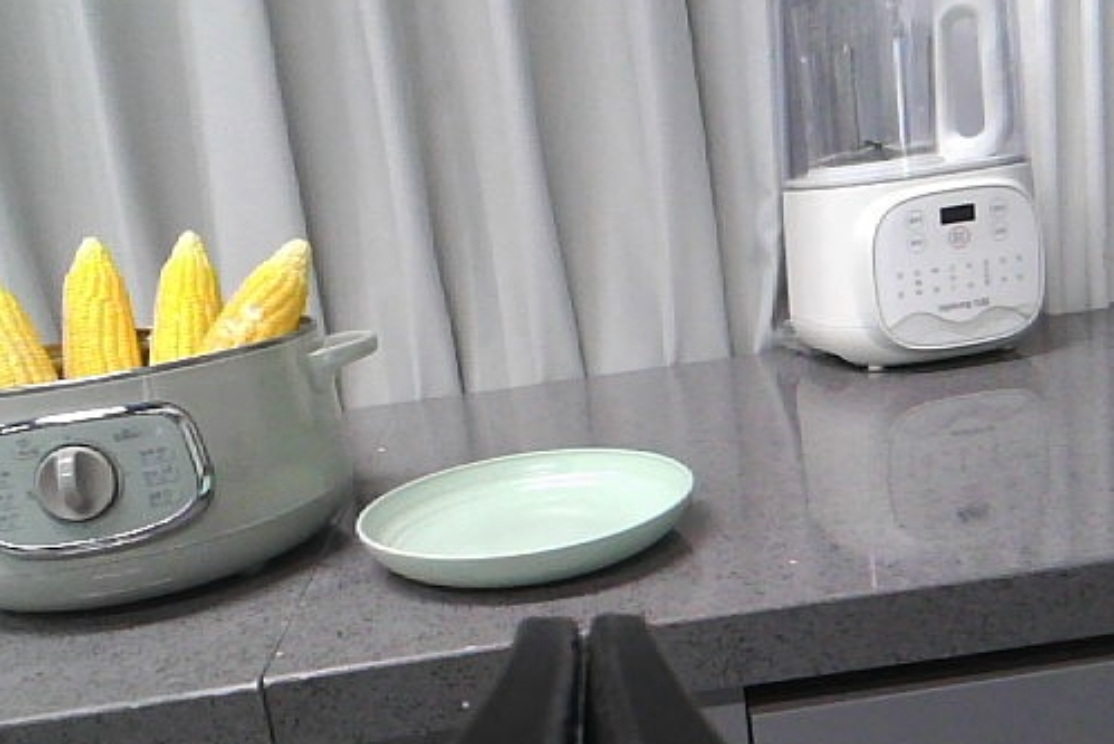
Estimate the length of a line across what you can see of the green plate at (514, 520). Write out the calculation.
Real size ≈ 18.8 cm
Edges: (358, 540), (690, 498)
Size in the image = √((690 − 358)² + (540 − 498)²) = 335 px
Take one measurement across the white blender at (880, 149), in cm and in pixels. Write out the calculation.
Real size ≈ 22.9 cm
Edges: (778, 161), (1020, 135)
Size in the image = √((1020 − 778)² + (161 − 135)²) = 243 px
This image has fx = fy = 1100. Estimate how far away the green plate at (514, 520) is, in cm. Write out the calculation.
Distance = focal length × real size ÷ size in the image = 1100 × 18.8 ÷ 335 = 61.7 cm
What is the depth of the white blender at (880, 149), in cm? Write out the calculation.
Distance = focal length × real size ÷ size in the image = 1100 × 22.9 ÷ 243 = 103.7 cm
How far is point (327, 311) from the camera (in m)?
1.123
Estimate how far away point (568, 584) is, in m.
0.579
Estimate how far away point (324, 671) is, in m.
0.518
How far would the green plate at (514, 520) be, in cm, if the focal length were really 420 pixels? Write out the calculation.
Distance = focal length × real size ÷ size in the image = 420 × 18.8 ÷ 335 = 23.6 cm
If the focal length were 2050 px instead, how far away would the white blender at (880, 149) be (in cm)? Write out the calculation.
Distance = focal length × real size ÷ size in the image = 2050 × 22.9 ÷ 243 = 193.2 cm
